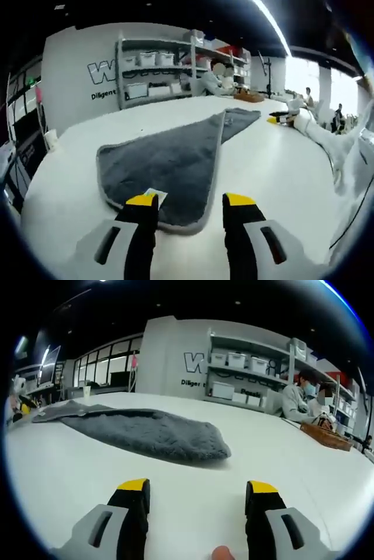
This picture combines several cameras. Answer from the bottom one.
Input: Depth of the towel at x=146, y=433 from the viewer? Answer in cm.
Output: Its depth is about 21.6 cm.
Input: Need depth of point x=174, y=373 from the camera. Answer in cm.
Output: Its depth is about 259.7 cm.
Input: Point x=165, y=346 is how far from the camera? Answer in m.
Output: About 2.386 m.
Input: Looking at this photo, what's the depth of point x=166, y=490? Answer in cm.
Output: 11.3 cm, roughly.
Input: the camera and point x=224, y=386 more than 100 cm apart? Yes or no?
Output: Yes
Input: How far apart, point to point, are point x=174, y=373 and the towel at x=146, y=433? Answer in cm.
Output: Just about 267.8 cm.
